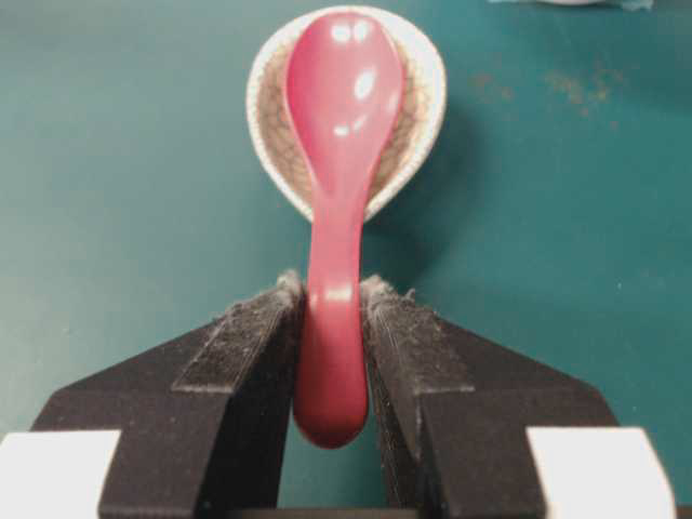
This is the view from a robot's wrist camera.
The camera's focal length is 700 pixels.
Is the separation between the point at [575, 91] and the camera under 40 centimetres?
yes
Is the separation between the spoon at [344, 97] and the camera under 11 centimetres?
no
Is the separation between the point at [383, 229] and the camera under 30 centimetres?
yes
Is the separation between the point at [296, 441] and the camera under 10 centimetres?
no
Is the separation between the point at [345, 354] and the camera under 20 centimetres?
yes
